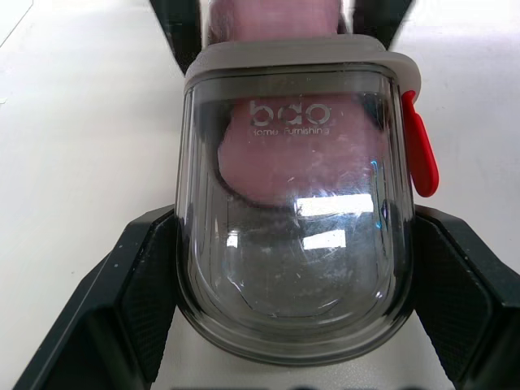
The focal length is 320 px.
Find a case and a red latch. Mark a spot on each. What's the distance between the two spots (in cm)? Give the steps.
Case: pixel (297, 244), depth ~ 8.0 cm
Red latch: pixel (420, 158), depth ~ 9.5 cm
Offset across the image ~ 4.5 cm
Depth offset = 9.5 - 8.0 = 1.5 cm
Straight-line distance = sqrt(offset across the image**2 + depth offset**2) = sqrt(4.5**2 + 1.5**2) = 4.7 cm
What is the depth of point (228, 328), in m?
0.077
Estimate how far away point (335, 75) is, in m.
0.085
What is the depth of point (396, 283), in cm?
7.9
